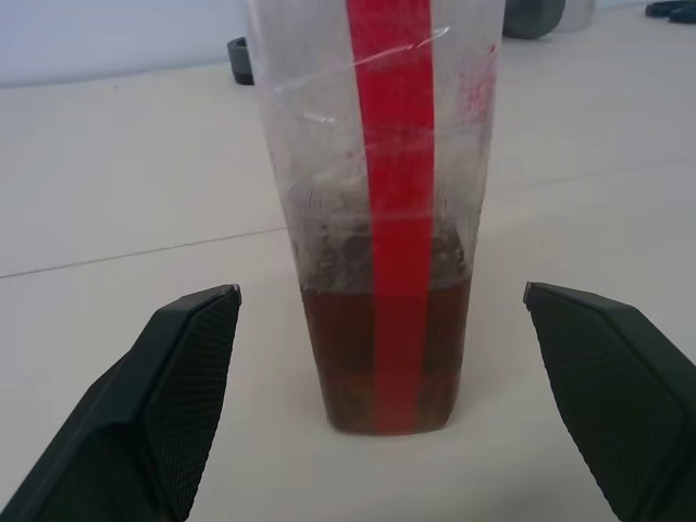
Depth-wise, the spot at pixel (221, 289) or the spot at pixel (175, 471): which comes first?
A. the spot at pixel (221, 289) B. the spot at pixel (175, 471)
=> B
Is the spot at pixel (431, 299) located more distant from the camera compared to the spot at pixel (371, 19)?
A. No B. Yes
=> B
Who's closer to the camera, the spot at pixel (443, 404) or the spot at pixel (212, 396)?
A. the spot at pixel (443, 404) B. the spot at pixel (212, 396)
=> B
Checking: how far is the spot at pixel (206, 450) from my camera right now?
A. 7.7 cm B. 3.5 cm C. 1.6 cm
=> A
Using depth, how far is the spot at pixel (443, 404) from the spot at pixel (371, 19)?
A. 5.5 cm B. 2.9 cm C. 1.6 cm D. 10.2 cm
=> D
